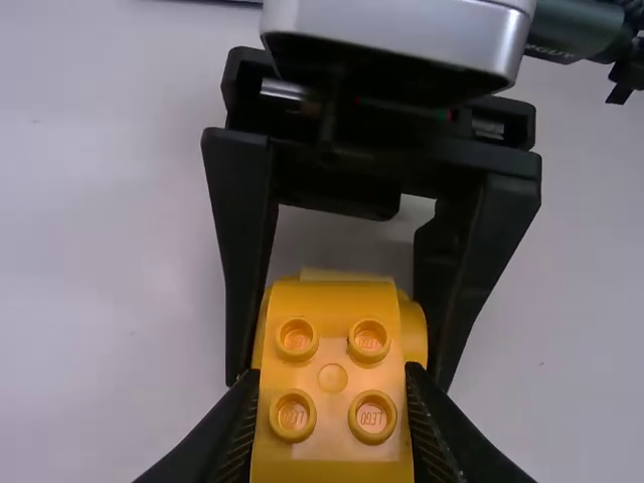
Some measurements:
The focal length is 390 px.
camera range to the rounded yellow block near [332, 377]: 8.5 centimeters
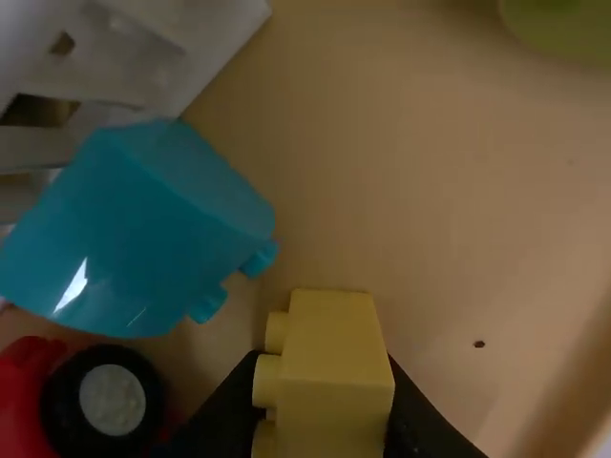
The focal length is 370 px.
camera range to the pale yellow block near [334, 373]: 6.3 centimeters
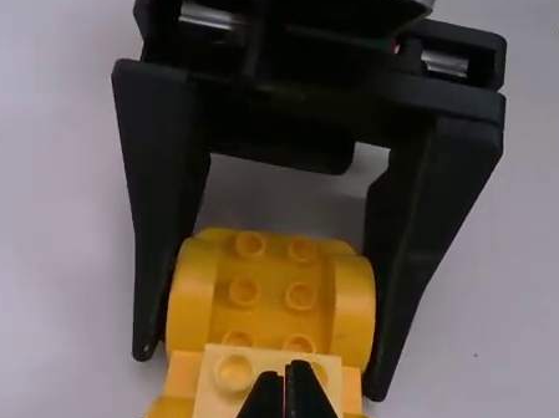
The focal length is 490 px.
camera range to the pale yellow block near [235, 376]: 10.8 centimeters
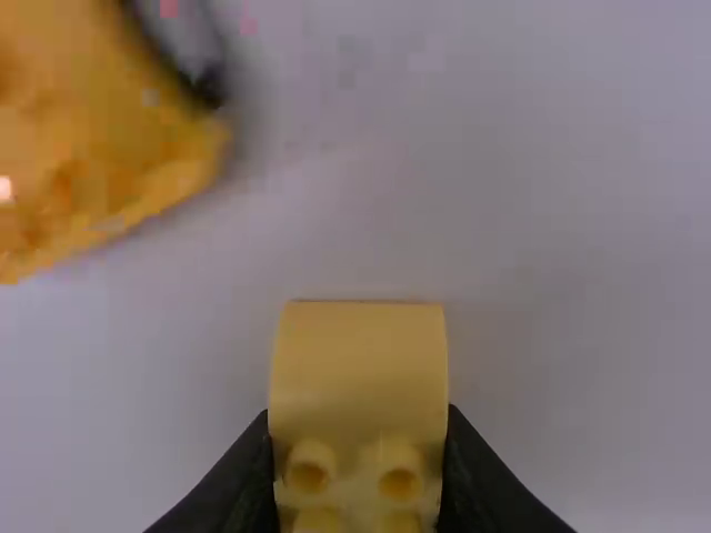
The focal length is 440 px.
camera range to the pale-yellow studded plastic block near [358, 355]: 7.9 centimeters
